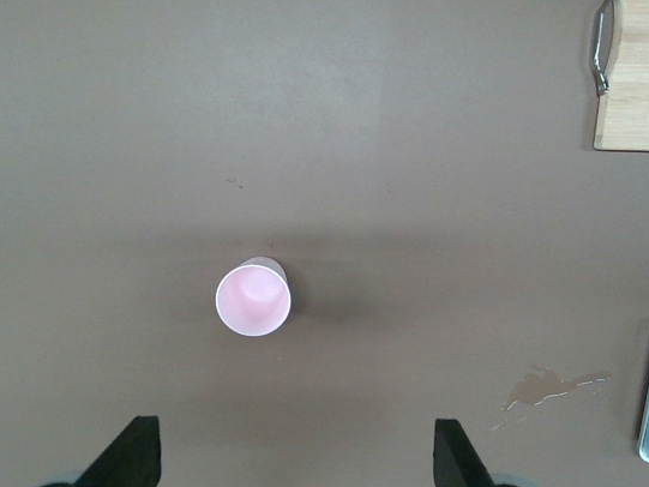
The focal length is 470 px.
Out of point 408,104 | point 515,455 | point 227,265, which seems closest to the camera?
point 408,104

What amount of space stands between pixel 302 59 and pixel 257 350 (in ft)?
1.12

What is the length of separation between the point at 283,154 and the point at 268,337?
0.725 feet

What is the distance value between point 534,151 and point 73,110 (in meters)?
0.51

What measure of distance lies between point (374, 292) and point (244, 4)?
1.139 ft

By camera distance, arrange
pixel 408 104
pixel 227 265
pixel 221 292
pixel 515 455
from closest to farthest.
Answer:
pixel 221 292
pixel 408 104
pixel 227 265
pixel 515 455

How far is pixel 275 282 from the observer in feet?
1.80

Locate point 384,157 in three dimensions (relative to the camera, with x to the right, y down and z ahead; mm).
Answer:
(68, -96, 525)

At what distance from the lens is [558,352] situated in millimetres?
583

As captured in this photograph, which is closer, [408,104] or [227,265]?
[408,104]

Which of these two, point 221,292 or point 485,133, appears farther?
point 485,133

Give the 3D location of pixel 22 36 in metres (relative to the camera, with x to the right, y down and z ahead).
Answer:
(-0.315, -0.216, 0.488)

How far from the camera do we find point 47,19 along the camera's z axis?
1.591 feet

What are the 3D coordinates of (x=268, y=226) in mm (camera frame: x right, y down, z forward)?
(-65, -20, 538)

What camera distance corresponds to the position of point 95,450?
0.59 meters

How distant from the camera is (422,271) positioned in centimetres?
55.5

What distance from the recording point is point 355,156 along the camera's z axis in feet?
1.72

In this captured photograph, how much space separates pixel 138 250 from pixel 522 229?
1.479ft

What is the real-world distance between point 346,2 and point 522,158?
25.9 centimetres

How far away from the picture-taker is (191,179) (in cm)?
52.4

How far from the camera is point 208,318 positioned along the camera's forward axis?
56.0cm

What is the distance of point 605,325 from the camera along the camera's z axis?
22.71 inches

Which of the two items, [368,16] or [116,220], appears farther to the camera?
[116,220]
